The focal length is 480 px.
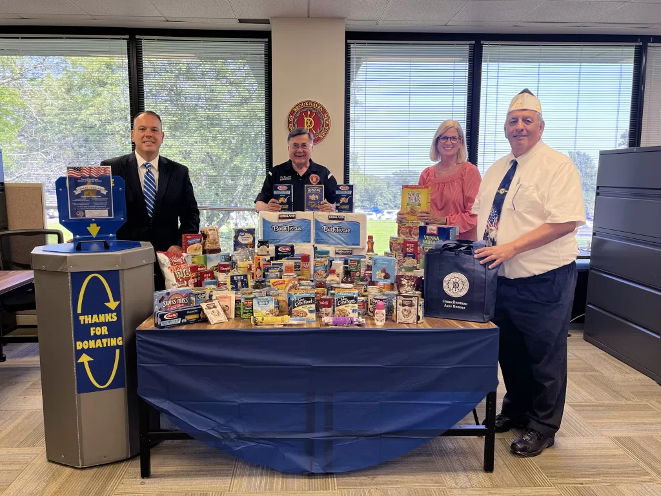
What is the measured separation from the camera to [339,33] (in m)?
4.64

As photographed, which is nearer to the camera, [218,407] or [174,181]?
[218,407]

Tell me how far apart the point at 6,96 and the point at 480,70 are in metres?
4.94

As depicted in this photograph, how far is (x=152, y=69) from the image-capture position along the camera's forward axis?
4945 mm

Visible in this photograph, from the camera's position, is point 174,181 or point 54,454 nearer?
point 54,454

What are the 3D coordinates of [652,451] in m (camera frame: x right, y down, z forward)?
(1.70, 1.07, 2.51)

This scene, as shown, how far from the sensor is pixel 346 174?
5.14m

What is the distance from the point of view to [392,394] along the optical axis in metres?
2.12

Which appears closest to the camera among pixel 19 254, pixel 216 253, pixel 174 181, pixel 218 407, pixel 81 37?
pixel 218 407

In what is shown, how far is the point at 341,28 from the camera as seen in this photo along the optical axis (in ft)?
15.2

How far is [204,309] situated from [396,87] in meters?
3.78

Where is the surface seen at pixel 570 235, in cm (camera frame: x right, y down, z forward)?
(120, -6, 237)

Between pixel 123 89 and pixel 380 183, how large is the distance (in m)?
2.86

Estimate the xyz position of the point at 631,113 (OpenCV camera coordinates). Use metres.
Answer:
(3.28, -1.46, 5.20)

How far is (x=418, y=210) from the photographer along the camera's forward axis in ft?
8.72

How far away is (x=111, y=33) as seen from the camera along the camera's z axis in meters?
4.86

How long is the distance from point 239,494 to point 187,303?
0.88 metres

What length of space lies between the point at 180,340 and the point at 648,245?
341cm

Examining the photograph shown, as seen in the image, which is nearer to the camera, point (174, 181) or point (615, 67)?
point (174, 181)

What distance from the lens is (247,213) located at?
516cm

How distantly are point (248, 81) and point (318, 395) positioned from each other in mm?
3875

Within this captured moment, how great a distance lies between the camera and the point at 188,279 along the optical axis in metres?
2.40

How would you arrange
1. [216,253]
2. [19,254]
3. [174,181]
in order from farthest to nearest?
[19,254] → [174,181] → [216,253]
